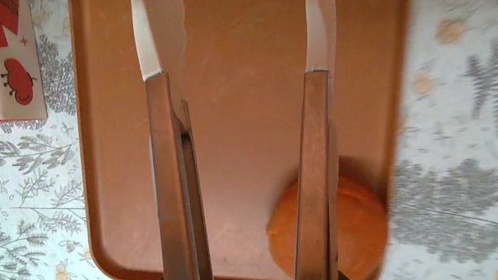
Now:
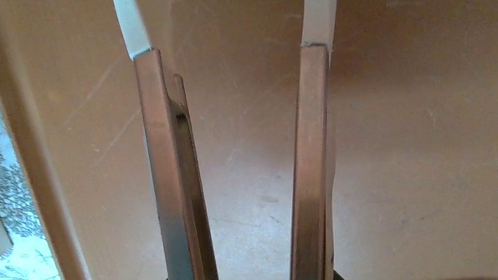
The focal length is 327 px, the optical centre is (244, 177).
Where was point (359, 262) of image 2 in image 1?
[274, 141]
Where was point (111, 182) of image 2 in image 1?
[127, 73]
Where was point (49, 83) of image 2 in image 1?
[102, 6]
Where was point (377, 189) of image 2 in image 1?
[287, 91]
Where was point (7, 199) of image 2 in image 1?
[52, 83]
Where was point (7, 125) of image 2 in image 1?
[71, 26]
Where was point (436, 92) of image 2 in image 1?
hidden
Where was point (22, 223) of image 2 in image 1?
[58, 101]
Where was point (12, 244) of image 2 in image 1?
[46, 117]
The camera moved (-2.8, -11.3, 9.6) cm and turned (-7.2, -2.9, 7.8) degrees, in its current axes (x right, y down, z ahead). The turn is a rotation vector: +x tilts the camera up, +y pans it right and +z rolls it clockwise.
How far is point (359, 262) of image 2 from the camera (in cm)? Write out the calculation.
Same point in image 1: (274, 141)
Lens distortion: small
Corrected for the turn = (274, 141) rotated by (7.2, 2.9, -7.8) degrees = (283, 93)
Parallax in y = 93 - 262 = -169 px
Pixels from centre = 93 - 177 = -84 px
Depth = (focal length × move down - pixels from centre × move ahead) / parallax = (327 × (-11.3) - (-84) × 9.6) / (-169) = (-3695.1 - (-806.4)) / (-169) = -2888.7 / (-169) = 17.1 cm
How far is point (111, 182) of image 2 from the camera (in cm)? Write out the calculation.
Same point in image 1: (127, 73)
Lens distortion: small
Corrected for the turn = (127, 73) rotated by (7.2, 2.9, -7.8) degrees = (124, 45)
Parallax in y = 45 - 182 = -137 px
Pixels from centre = 45 - 177 = -132 px
Depth = (focal length × move down - pixels from centre × move ahead) / parallax = (327 × (-11.3) - (-132) × 9.6) / (-137) = (-3695.1 - (-1267.2)) / (-137) = -2427.9 / (-137) = 17.7 cm
